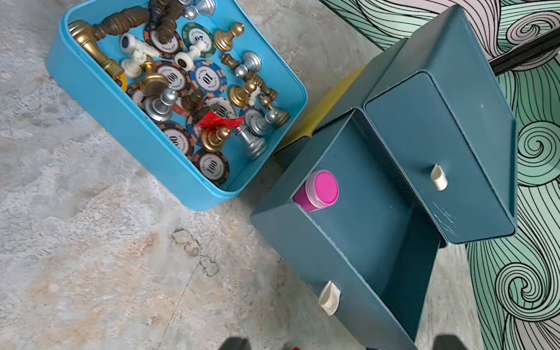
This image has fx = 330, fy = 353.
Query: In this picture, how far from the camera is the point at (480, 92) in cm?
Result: approximately 34 centimeters
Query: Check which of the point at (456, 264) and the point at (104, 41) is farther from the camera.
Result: the point at (456, 264)
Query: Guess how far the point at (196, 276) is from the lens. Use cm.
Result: approximately 34 centimeters
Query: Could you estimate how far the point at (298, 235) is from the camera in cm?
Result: approximately 28 centimeters
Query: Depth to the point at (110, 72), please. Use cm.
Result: approximately 32 centimeters
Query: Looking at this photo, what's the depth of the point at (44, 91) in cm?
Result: approximately 31 centimeters
